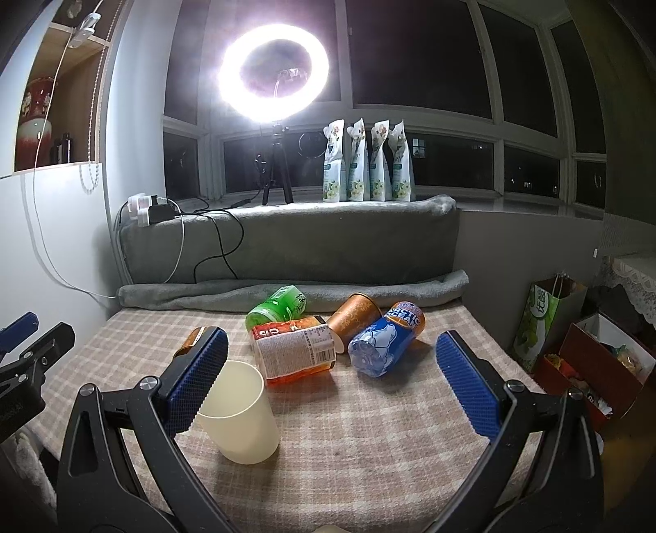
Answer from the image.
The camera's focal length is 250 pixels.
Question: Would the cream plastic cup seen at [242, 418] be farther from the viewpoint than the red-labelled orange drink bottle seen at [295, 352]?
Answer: No.

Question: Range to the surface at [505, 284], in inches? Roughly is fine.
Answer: 21 in.

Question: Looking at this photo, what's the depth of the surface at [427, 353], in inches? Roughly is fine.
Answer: 13 in.

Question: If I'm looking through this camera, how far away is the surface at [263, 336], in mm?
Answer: 276 mm.

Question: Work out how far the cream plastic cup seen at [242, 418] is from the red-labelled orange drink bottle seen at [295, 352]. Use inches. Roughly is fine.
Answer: 5 in.

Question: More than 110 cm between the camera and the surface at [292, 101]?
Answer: No.

